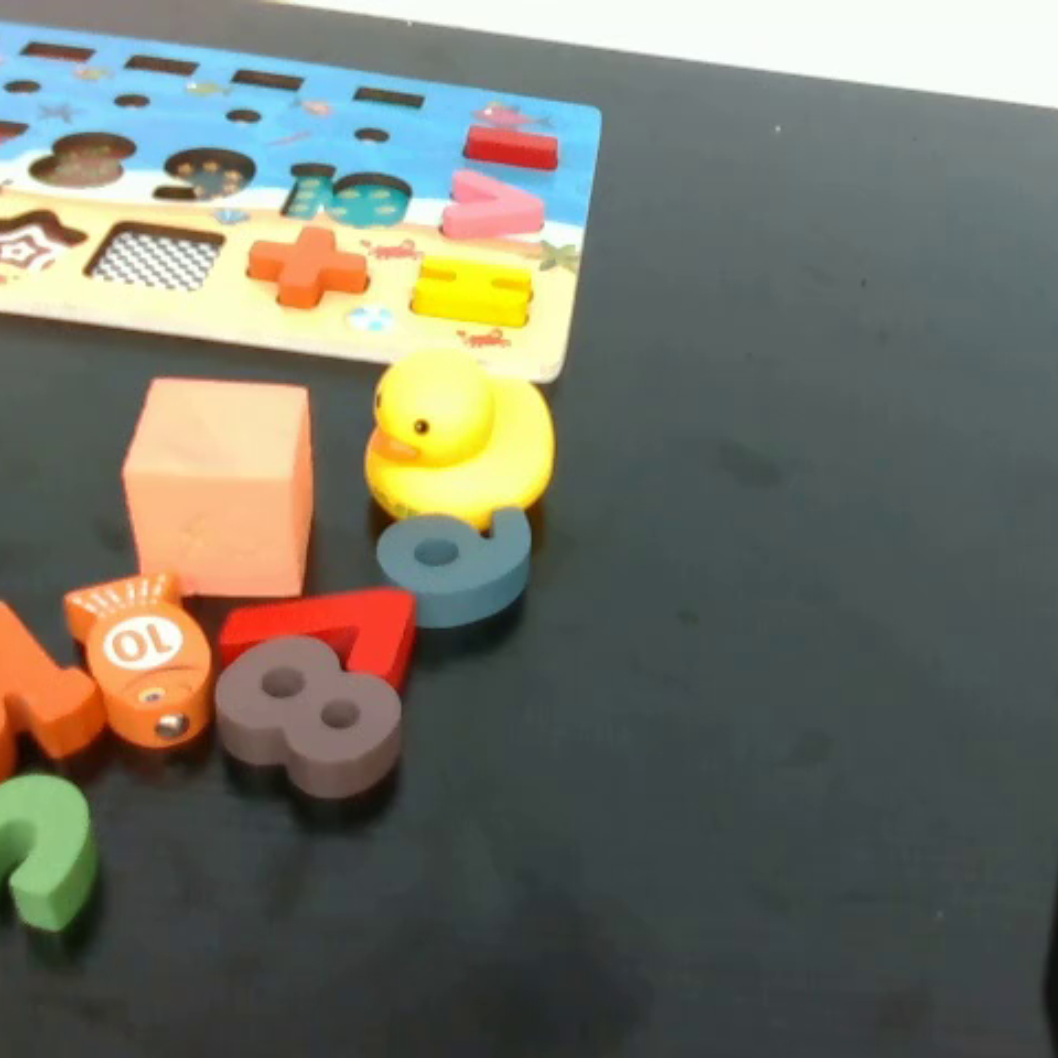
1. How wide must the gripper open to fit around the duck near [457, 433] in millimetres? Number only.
37
